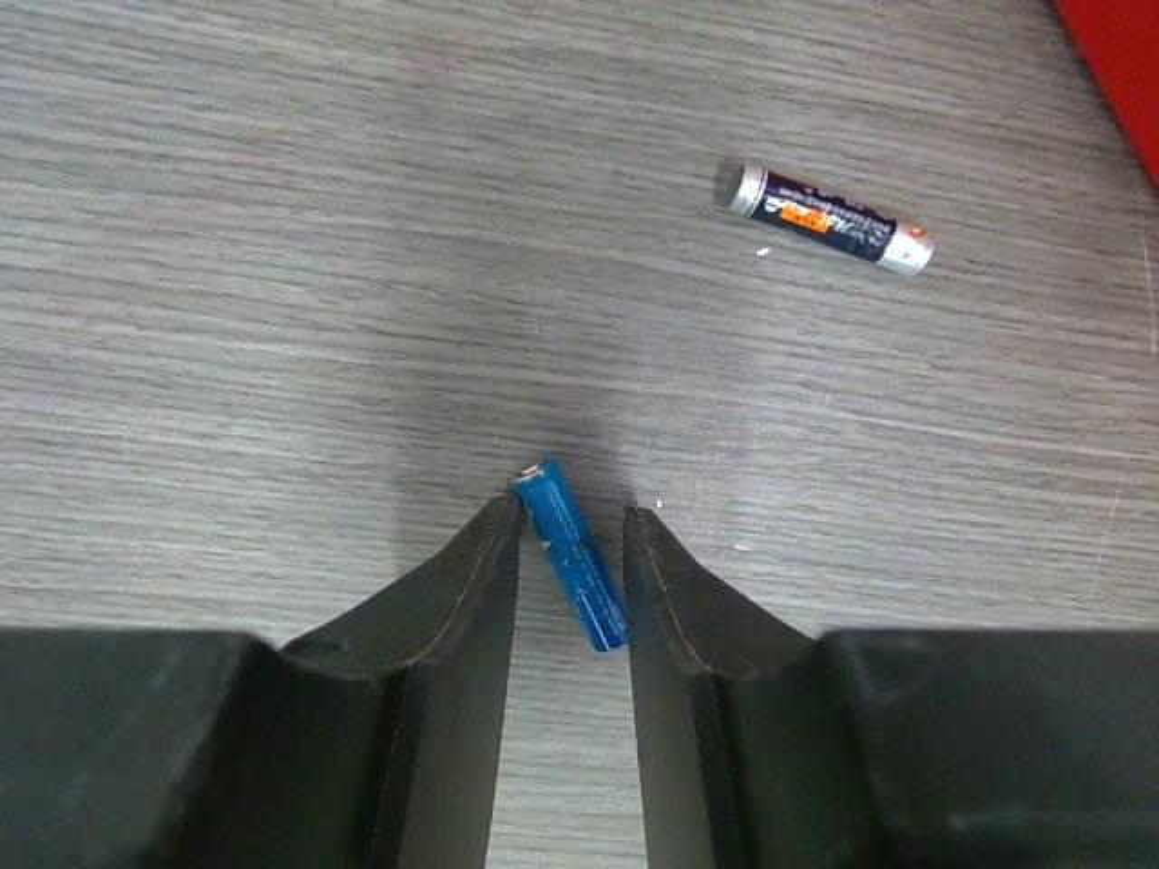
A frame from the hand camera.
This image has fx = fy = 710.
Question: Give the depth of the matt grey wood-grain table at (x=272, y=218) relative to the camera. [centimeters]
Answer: Approx. 13.8 cm.

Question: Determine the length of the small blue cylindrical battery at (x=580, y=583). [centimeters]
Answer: Approx. 4.3 cm.

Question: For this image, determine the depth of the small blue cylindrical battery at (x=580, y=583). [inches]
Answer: Approx. 5.8 in.

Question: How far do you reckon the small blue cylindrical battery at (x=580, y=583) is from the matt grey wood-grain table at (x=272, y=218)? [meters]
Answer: Approx. 0.096 m.

